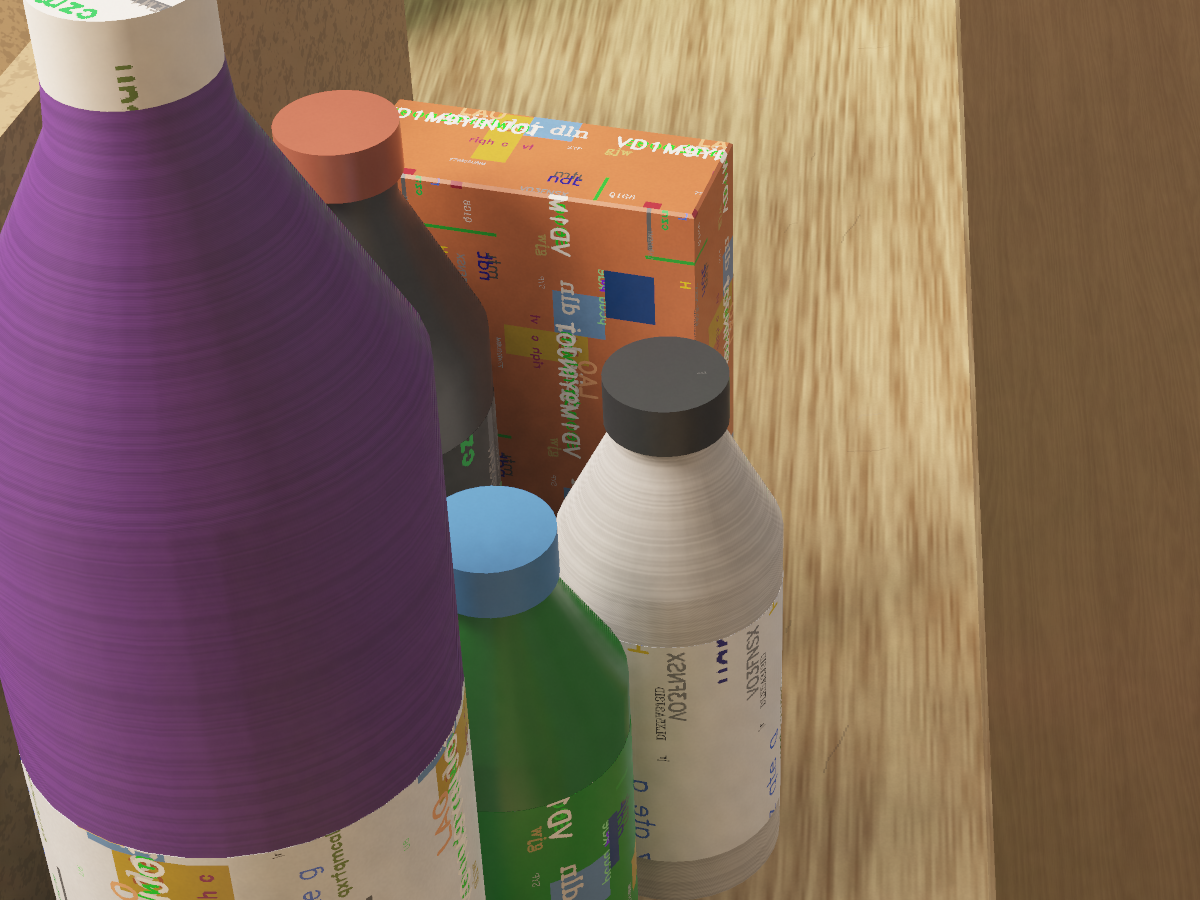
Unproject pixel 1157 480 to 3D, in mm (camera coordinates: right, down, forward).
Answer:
(439, 24, 1925)

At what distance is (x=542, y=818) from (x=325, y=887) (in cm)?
10.2

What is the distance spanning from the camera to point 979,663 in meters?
0.709

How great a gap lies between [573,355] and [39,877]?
187 millimetres

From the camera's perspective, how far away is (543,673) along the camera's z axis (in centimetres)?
54.2

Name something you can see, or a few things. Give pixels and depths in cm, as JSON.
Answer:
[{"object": "bottle", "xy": [685, 612], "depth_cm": 58.0}]

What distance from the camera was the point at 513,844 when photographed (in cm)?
55.7

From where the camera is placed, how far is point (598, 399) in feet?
2.113

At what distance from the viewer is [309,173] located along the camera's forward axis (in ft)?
1.852

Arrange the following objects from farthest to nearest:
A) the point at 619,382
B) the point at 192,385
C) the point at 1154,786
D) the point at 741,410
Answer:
1. the point at 1154,786
2. the point at 741,410
3. the point at 619,382
4. the point at 192,385

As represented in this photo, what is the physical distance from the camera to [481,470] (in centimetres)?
61.8

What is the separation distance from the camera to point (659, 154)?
2.042 ft

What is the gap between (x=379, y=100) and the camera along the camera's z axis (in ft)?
1.901

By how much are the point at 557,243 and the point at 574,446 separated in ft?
0.212

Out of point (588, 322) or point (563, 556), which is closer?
point (563, 556)

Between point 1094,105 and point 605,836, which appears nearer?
point 605,836

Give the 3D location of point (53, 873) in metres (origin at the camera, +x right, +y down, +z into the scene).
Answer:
(-0.108, 0.084, 0.484)
